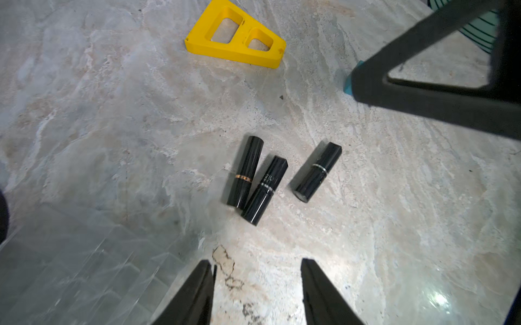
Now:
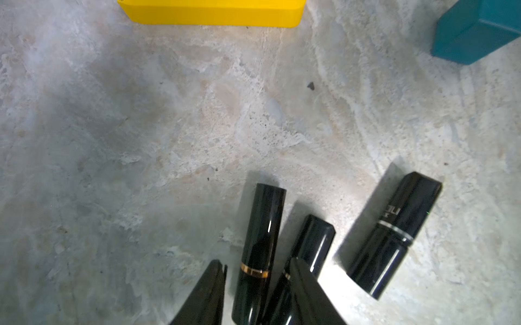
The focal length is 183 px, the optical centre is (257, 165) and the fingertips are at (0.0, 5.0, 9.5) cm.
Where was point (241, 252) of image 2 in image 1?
[235, 176]
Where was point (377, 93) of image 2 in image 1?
[315, 106]
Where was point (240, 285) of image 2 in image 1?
[234, 185]
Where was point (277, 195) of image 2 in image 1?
[258, 142]
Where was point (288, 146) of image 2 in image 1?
[266, 125]
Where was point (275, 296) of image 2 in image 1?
[253, 194]
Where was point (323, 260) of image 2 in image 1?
[280, 177]
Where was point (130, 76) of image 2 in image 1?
[182, 77]
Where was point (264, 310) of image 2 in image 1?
[246, 202]
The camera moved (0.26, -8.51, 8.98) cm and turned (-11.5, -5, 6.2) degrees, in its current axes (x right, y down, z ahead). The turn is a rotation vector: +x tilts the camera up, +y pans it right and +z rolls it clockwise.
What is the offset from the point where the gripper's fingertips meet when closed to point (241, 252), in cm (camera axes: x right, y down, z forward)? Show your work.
In image 1: (235, 176)
Lens distortion: small
Corrected for the turn = (235, 176) rotated by (11.5, 5, -6.2) degrees = (250, 141)
Shift in y = 141 - 252 = -111 px
Pixels from centre = 141 - 165 = -24 px
Depth = (focal length · move down - pixels from centre · move ahead) / shift = (183 · (-8.51) - (-24) · 8.98) / (-111) = (-1557.33 - (-215.52)) / (-111) = -1341.81 / (-111) = 12.1 cm
Right of the camera ≈ -1.0 cm
Down from the camera ≈ 5.4 cm
Offset = (right, down, depth) - fingertips = (-1.0, 5.4, 12.1) - (0.0, 5.0, 9.5) = (-1.0, 0.4, 2.6) cm
Would closing now pinch that exact spot? no
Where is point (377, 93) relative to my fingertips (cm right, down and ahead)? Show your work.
In image 1: (315, 106)
Lens distortion: small
Corrected for the turn = (315, 106) rotated by (11.5, 5, -6.2) degrees = (330, 51)
Shift in x = 330 - 377 = -47 px
Pixels from centre = 330 - 257 = 73 px
Depth = (focal length · move right - pixels from centre · move ahead) / shift = (183 · 0.26 - 73 · 8.98) / (-47) = (47.58 - 655.54) / (-47) = -607.96 / (-47) = 12.9 cm
Right of the camera ≈ 8.5 cm
Down from the camera ≈ -4.8 cm
Offset = (right, down, depth) - fingertips = (8.5, -4.8, 12.9) - (0.0, 5.0, 9.5) = (8.5, -9.8, 3.4) cm
Would closing now pinch that exact spot? no
